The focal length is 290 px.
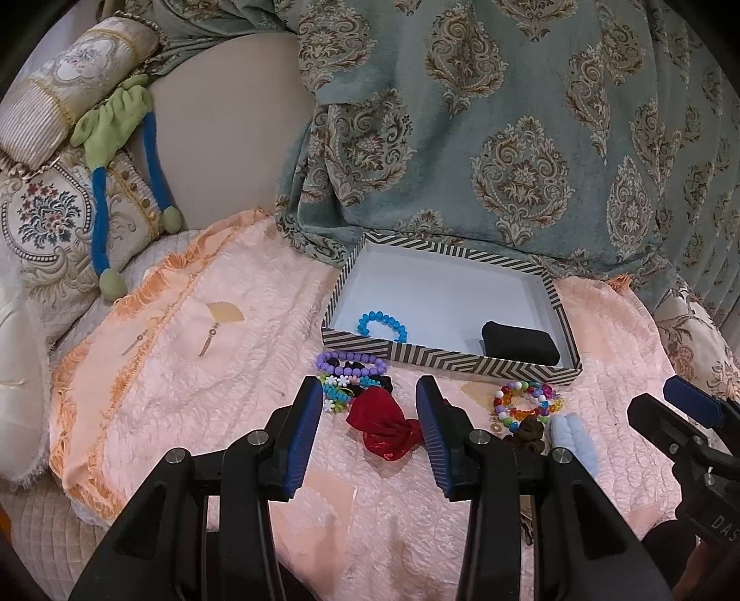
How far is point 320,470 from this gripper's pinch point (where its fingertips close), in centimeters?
14.8

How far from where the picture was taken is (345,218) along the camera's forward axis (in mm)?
512

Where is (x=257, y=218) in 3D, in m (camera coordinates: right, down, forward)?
(-0.258, -0.210, 0.593)

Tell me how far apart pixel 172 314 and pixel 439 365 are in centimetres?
38.2

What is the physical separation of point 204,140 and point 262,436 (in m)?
0.719

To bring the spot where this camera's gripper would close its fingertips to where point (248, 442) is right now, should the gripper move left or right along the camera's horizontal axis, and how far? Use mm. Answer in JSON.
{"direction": "left", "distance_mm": 36}

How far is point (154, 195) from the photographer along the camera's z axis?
55.3 centimetres

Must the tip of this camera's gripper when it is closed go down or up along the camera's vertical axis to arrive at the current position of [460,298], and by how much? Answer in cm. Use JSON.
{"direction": "up", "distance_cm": 5.2}

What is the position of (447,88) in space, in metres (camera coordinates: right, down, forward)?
(0.130, -0.370, 0.356)

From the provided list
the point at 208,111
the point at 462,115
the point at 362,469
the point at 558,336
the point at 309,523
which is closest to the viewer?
the point at 309,523

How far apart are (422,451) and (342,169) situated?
44.3 centimetres

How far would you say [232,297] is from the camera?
0.396 meters

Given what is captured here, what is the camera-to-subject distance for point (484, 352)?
0.337 metres

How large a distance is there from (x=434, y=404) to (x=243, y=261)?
44.4 cm

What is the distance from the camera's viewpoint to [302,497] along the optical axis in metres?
0.201

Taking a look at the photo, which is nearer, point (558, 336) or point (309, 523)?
point (309, 523)

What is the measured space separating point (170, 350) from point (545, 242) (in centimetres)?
65.0

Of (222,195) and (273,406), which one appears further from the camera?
(222,195)

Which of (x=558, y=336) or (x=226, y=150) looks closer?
(x=558, y=336)

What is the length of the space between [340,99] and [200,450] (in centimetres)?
53.1

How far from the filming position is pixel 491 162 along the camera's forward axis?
432mm

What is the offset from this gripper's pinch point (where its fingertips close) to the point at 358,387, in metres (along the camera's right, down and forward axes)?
(-0.012, 0.044, 0.154)

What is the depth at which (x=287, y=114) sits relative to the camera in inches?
18.46

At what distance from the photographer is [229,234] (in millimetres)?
517

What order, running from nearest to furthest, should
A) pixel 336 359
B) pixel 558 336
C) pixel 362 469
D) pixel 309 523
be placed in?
1. pixel 309 523
2. pixel 362 469
3. pixel 336 359
4. pixel 558 336

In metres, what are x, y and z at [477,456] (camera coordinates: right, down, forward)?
(0.030, 0.041, 0.068)

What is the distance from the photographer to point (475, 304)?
0.400m
